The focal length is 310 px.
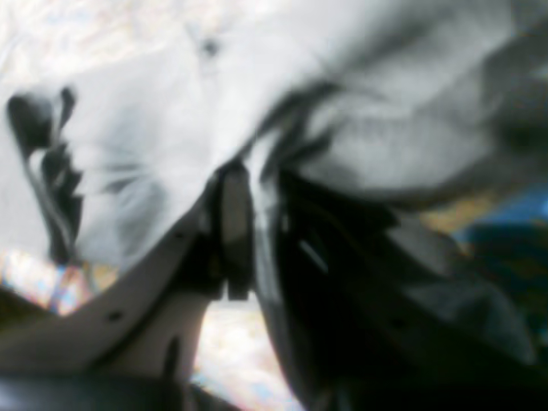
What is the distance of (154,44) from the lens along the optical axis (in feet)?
0.744

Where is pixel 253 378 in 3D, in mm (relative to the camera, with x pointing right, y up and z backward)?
(-16, -127, -230)

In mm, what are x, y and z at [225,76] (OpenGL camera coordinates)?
(-31, 82, -197)

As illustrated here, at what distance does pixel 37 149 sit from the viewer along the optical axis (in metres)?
0.255

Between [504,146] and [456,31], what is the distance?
0.058 metres

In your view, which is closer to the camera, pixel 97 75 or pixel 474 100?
pixel 474 100

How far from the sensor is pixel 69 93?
0.798 feet

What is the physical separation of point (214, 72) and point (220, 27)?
3.6 cm

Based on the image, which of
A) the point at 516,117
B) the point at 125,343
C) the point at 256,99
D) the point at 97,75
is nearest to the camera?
the point at 125,343

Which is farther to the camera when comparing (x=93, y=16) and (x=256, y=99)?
(x=93, y=16)

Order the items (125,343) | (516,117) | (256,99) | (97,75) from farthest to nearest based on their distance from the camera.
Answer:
(97,75), (256,99), (516,117), (125,343)

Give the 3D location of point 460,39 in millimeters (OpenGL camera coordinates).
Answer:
(87, 77, -150)

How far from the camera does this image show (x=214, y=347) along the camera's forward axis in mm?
238

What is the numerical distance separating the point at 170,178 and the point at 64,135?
0.103 meters

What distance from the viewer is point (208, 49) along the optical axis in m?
0.205

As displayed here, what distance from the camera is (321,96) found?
17.6 cm

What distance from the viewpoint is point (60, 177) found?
248 mm

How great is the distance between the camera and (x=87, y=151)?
0.233 metres

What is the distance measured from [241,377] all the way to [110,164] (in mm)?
189

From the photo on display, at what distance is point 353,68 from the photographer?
0.170 m

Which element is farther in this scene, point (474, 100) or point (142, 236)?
point (142, 236)

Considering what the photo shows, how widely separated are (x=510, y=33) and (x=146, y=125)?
0.212m

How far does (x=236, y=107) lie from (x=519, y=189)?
15.4 cm
